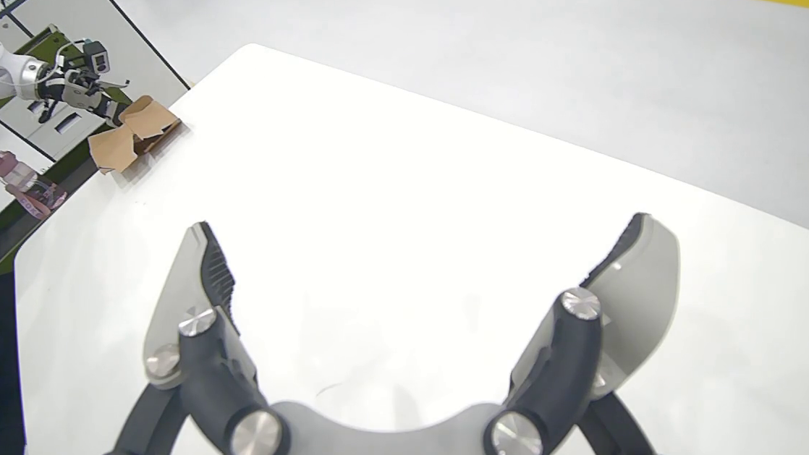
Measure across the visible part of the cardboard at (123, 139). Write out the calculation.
Physical size: about 14.7 cm
Endpoints: (95, 163), (165, 107)
Apparent size = sqrt((165 - 95)^2 + (163 - 107)^2) = 90 px
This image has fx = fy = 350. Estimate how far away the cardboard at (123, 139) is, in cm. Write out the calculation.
Distance from the camera = focal length * physical size / apparent size = 350 * 14.7 / 90 = 57.2 cm
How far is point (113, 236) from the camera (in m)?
0.47
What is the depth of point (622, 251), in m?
0.08
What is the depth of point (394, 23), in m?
1.78
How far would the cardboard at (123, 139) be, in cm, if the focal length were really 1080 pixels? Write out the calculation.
Distance from the camera = focal length * physical size / apparent size = 1080 * 14.7 / 90 = 176.4 cm
